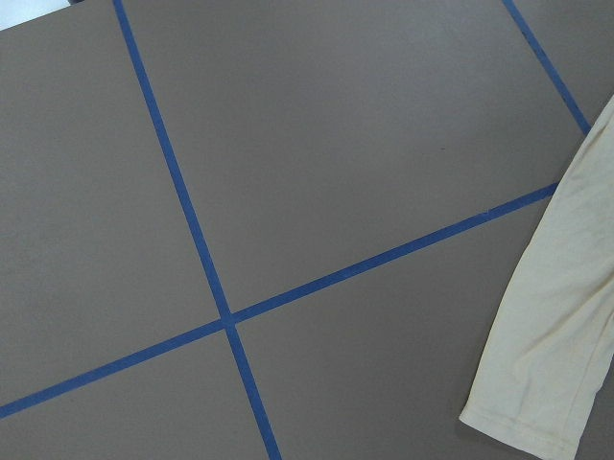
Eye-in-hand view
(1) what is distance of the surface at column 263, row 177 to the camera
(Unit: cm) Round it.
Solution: 45 cm
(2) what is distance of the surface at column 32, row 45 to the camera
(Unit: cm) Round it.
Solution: 49 cm
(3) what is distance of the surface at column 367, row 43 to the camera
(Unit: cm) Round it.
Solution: 48 cm
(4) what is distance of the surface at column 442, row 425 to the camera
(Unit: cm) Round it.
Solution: 38 cm
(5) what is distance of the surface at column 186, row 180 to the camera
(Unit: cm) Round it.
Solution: 45 cm
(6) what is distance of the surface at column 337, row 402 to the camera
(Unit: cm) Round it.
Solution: 39 cm
